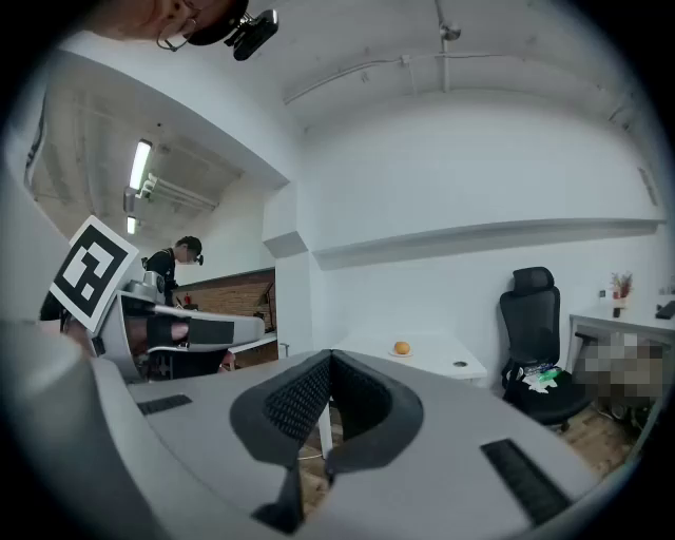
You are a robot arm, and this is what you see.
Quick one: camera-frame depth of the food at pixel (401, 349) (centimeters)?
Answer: 74.7 cm
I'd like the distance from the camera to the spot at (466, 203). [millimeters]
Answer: 861 mm
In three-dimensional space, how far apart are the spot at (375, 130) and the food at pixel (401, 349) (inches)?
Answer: 70.6 in
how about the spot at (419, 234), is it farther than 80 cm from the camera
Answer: yes
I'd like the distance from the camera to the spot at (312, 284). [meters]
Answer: 1.280 m
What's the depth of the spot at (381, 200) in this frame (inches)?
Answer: 44.1 in
